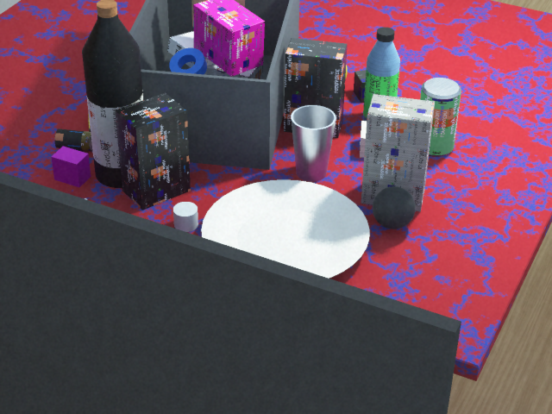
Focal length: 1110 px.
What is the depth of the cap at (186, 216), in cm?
166.5
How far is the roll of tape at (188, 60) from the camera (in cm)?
196.6
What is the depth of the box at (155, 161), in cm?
179.7
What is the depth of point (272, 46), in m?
2.148
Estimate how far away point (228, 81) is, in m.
1.771
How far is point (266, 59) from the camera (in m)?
2.151
